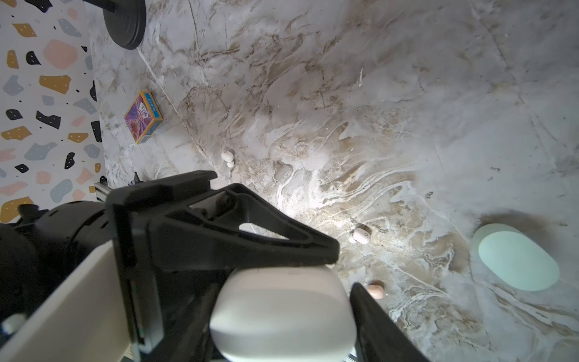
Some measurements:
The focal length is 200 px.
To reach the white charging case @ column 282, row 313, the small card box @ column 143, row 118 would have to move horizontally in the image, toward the right.
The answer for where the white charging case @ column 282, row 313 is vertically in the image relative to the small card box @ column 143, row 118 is down.
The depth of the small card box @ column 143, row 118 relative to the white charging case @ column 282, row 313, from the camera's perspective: farther.
